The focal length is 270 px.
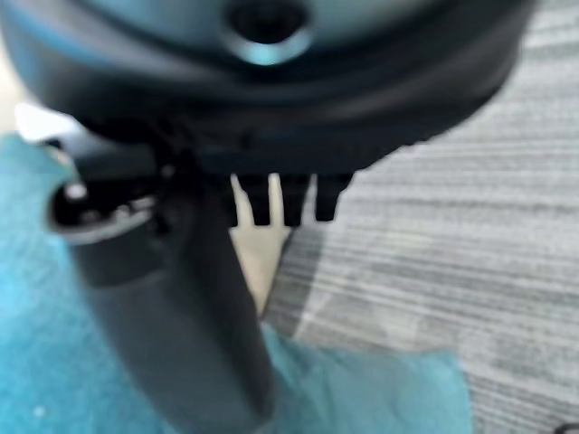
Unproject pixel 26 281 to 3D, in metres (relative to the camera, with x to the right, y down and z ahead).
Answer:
(-0.116, 0.025, 0.120)

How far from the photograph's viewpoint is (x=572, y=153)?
0.30m

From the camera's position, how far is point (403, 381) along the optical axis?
0.25 metres

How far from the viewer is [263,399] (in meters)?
0.10

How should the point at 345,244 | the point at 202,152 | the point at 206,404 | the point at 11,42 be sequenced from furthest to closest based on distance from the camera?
the point at 345,244, the point at 206,404, the point at 202,152, the point at 11,42

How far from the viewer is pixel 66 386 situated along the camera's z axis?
98mm

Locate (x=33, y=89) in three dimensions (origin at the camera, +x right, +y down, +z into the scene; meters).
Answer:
(-0.045, -0.024, 0.048)

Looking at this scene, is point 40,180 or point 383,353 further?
point 383,353

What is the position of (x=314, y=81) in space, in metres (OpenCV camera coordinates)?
(0.005, -0.026, 0.050)

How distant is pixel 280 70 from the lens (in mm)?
48

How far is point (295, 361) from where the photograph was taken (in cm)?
19.9

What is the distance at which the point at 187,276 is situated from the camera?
0.07 metres

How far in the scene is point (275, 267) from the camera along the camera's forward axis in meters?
0.40

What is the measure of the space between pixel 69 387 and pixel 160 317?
0.07 meters

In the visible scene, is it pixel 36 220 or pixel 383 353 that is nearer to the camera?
pixel 36 220

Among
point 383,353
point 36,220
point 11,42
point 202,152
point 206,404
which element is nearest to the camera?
point 11,42

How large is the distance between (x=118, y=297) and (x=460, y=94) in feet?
0.28

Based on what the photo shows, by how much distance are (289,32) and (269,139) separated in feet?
0.07

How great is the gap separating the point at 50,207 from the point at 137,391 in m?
0.06

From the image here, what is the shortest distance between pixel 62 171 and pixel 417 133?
19.8cm

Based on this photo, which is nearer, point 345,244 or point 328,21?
point 328,21

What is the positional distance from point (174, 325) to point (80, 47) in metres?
0.06

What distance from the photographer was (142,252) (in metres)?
0.06
